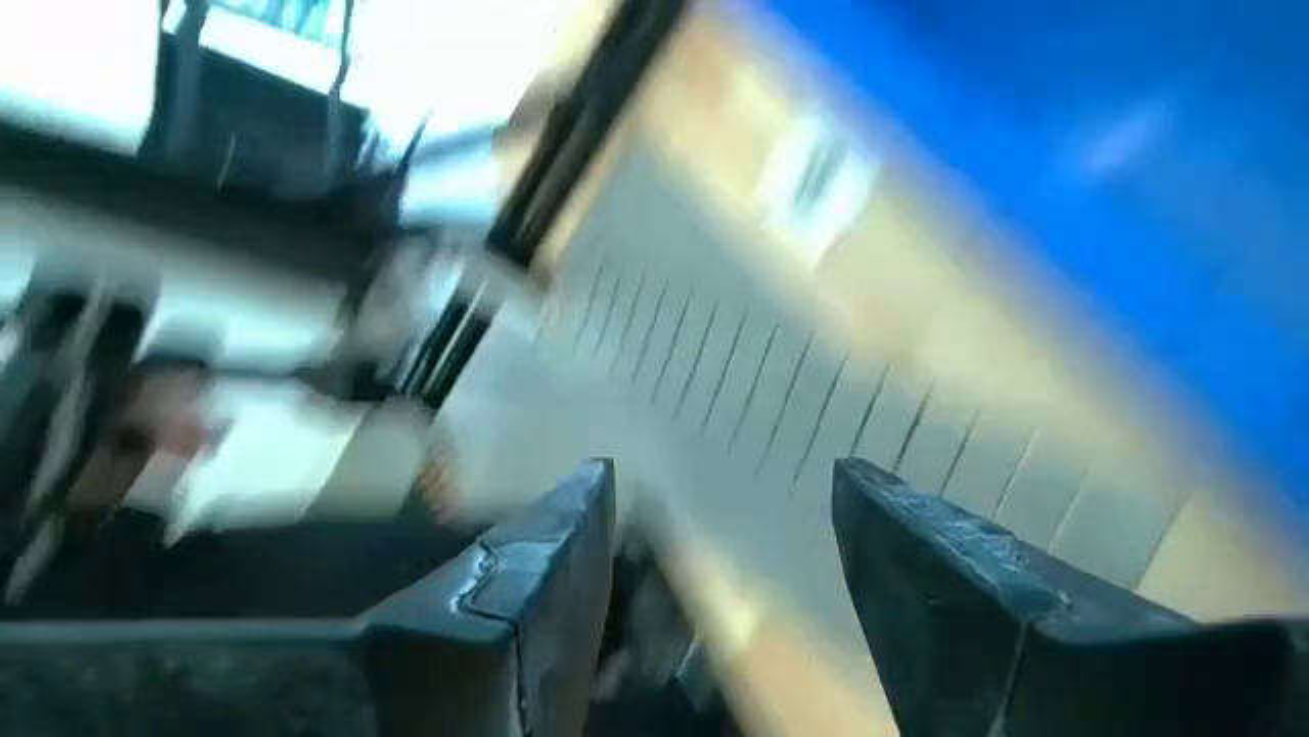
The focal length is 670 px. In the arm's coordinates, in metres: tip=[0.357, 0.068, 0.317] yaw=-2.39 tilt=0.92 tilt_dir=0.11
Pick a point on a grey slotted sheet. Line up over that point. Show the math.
Grey slotted sheet: at (821, 389)
Where the gripper would land: (1160, 472)
Offset right in the image ≈ -0.194 m
Offset up in the image ≈ 0.057 m
Image right, in the arm's axes = (cos(yaw), sin(yaw)) = (cos(-2.39), sin(-2.39)) = (-0.731, -0.683)
Image up, in the arm's axes = (-sin(yaw), cos(yaw)) = (0.683, -0.731)
Move = offset right * image right + offset up * image up = -0.194 * (-0.731, -0.683) + 0.057 * (0.683, -0.731) = (0.181, 0.091) m
Goal = tip + move = (0.357, 0.068) + (0.181, 0.091) = (0.538, 0.159) m
Distance to move = sqrt(0.181^2 + 0.091^2) = 0.203 m
Lined up already (within 0.02 m)? 0.203 >= 0.02, so no
